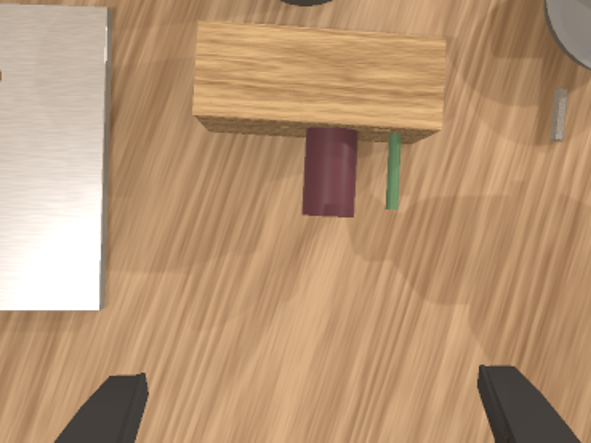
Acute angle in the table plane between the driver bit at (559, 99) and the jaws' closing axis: 82°
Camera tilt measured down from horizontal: 88°
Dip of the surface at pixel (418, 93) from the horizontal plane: 0°
